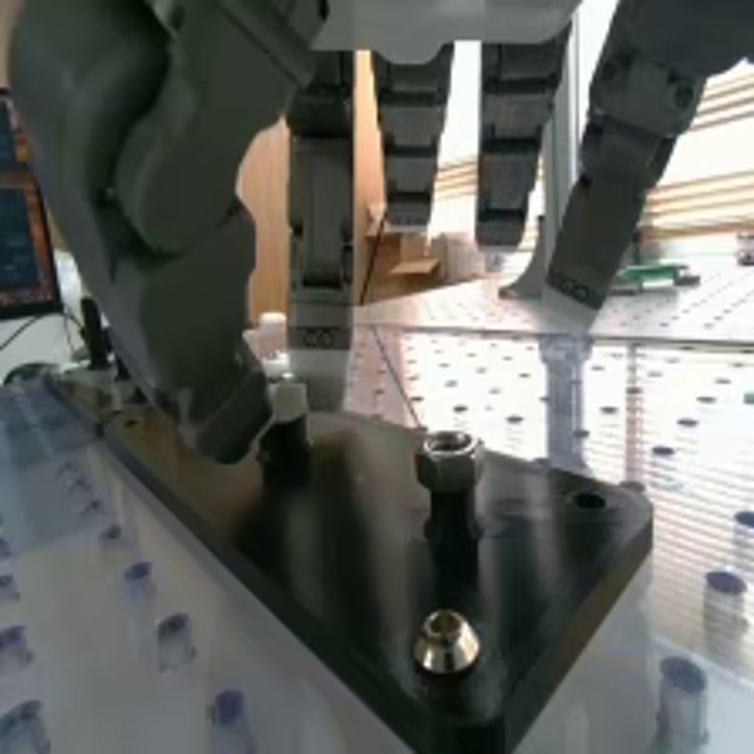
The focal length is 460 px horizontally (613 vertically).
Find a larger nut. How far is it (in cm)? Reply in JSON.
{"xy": [446, 462], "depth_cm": 8.9}
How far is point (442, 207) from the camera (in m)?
3.030
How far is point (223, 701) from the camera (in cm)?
7.3
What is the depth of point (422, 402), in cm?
20.2
